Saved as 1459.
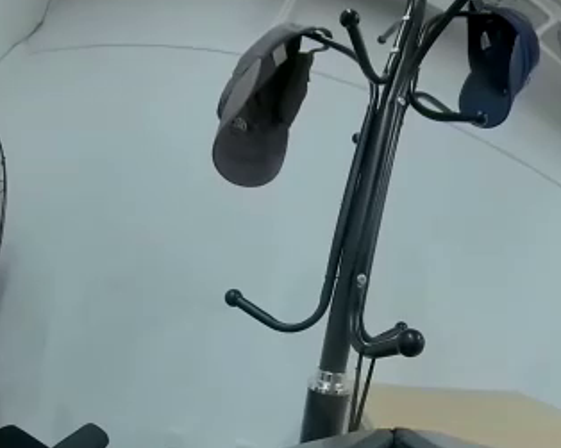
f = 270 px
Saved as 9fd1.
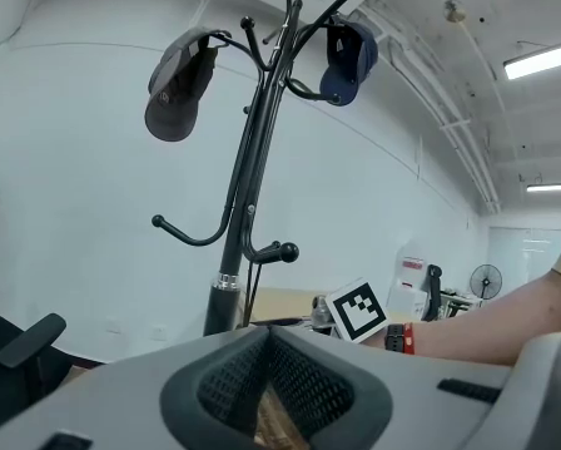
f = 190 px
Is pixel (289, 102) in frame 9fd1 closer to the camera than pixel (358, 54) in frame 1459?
No.

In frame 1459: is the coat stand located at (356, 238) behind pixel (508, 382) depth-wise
No.

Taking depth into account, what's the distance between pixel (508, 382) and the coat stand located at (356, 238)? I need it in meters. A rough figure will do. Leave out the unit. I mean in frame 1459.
1.54

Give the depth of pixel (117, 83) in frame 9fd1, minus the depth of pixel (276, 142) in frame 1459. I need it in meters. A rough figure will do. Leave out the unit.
0.32

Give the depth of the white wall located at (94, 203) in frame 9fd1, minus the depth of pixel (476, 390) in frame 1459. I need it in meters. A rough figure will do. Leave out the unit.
-0.17

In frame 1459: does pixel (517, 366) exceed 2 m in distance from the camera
No.

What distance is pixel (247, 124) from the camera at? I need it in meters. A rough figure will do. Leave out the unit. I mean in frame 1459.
0.46

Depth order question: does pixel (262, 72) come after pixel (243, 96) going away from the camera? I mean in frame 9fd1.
No.

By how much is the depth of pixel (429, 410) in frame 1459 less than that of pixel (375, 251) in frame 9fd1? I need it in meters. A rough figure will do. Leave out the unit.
1.03

